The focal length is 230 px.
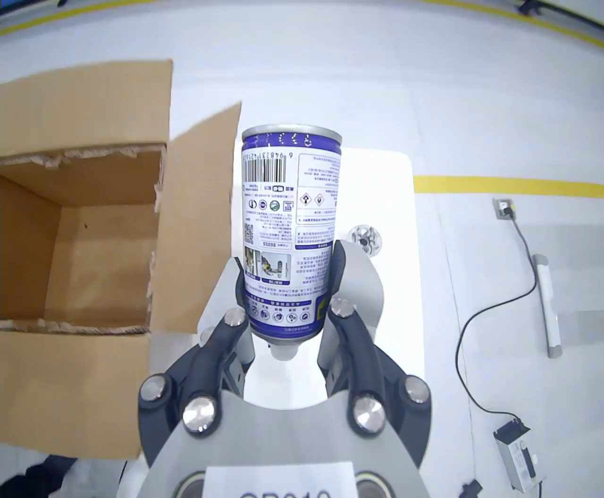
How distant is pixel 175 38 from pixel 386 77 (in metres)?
1.34

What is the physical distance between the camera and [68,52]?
1325 millimetres

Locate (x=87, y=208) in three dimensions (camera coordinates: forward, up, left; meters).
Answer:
(0.416, 0.068, 0.386)

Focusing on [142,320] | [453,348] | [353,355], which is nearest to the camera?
[353,355]

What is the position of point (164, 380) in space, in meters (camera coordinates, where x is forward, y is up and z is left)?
(0.072, -0.043, 0.041)

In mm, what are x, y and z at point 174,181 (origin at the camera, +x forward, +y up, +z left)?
(254, 71, 133)

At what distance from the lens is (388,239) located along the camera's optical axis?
1.402 ft

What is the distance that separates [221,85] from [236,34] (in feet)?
1.47

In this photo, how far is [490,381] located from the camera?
2.946 ft

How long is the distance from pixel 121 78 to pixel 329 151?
1.172 feet

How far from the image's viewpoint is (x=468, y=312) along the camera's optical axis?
974 mm

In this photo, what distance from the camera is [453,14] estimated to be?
148.5 cm

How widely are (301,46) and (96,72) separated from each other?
1.49 m

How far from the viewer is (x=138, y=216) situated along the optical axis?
0.41 meters

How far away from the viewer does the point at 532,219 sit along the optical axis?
3.590ft

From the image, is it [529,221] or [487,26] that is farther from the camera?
[487,26]

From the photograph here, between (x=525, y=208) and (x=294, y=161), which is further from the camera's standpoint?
(x=525, y=208)

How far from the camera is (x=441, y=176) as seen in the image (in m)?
1.15

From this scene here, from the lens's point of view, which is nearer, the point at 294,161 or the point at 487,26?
the point at 294,161

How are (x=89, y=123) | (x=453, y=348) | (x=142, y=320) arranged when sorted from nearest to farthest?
(x=89, y=123), (x=142, y=320), (x=453, y=348)

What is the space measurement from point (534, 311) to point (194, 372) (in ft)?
4.86

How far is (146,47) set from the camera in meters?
1.34

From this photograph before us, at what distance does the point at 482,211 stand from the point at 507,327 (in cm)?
55.5
